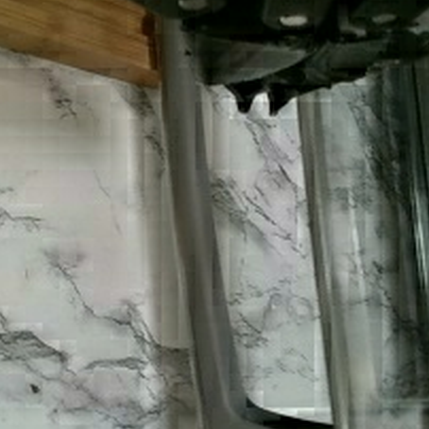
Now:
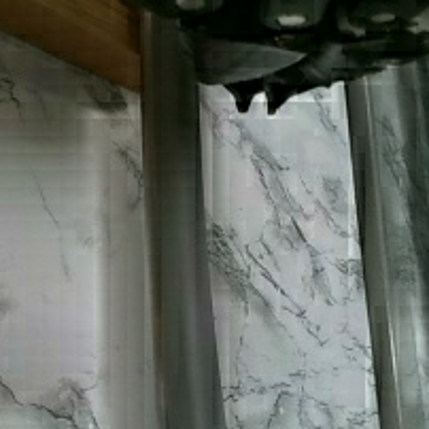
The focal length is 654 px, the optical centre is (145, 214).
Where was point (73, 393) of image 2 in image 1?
[129, 308]
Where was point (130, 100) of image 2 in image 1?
[152, 96]
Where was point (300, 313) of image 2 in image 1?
[286, 236]
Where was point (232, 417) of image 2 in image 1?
[236, 314]
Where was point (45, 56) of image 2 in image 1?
[90, 75]
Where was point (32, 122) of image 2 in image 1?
[86, 126]
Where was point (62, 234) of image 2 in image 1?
[113, 203]
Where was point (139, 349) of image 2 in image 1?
[170, 275]
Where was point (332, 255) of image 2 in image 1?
hidden
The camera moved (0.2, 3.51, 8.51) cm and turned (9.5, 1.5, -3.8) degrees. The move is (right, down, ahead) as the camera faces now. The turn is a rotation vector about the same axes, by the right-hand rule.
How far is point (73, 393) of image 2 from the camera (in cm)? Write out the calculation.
Same point in image 1: (129, 308)
Lens distortion: small
With the camera's turn undone = (129, 308) rotated by (-9.5, -1.5, 3.8) degrees = (101, 421)
Parallax in x = 101 - 73 = 28 px
Pixels from centre = 101 - 145 = -44 px
Depth = (focal length * move right - pixels from centre * move ahead) / parallax = (654 * 0.2 - (-44) * 8.51) / 28 = (130.8 - (-374.44)) / 28 = 505.24 / 28 = 18.0 cm
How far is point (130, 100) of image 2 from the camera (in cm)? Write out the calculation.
Same point in image 1: (152, 96)
Lens distortion: small
With the camera's turn undone = (152, 96) rotated by (-9.5, -1.5, 3.8) degrees = (139, 206)
Parallax in y = 206 - 100 = 106 px
Pixels from centre = 206 - 214 = -8 px
Depth = (focal length * move down - pixels from centre * move ahead) / parallax = (654 * 3.51 - (-8) * 8.51) / 106 = (2295.54 - (-68.08)) / 106 = 2363.62 / 106 = 22.3 cm
